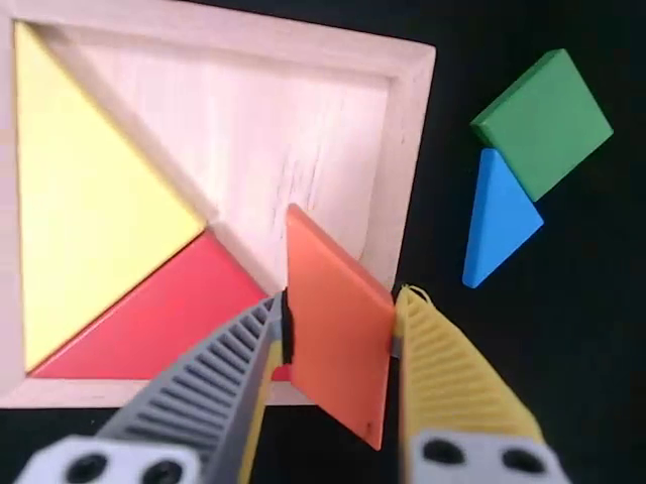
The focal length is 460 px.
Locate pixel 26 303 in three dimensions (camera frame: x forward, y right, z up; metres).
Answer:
(0.127, -0.079, -0.018)

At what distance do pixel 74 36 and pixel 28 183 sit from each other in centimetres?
3.9

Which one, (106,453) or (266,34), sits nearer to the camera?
(106,453)

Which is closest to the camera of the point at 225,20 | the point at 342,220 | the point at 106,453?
the point at 106,453

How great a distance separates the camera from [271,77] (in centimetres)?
13.3

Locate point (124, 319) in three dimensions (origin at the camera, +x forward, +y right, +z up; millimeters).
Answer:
(135, -55, -24)

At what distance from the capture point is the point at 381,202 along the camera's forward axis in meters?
0.15

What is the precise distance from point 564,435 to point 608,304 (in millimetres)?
60

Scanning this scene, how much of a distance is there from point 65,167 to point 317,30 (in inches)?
3.08

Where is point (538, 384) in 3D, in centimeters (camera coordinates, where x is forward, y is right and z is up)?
(18.4, 9.0, -5.9)

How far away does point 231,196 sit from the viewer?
13.9 centimetres

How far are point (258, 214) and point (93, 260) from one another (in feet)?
0.16

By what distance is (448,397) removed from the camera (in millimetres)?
89

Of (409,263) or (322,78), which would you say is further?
(409,263)

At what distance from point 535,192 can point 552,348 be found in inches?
2.63

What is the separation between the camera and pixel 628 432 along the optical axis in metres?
0.20

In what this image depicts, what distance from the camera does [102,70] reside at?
0.395 feet

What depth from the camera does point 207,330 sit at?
14.2 centimetres

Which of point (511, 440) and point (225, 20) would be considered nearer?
point (511, 440)

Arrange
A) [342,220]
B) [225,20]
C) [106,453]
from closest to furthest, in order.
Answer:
1. [106,453]
2. [225,20]
3. [342,220]

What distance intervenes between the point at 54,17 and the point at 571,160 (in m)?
0.16

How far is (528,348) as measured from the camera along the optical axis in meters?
0.18

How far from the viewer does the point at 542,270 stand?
171 millimetres
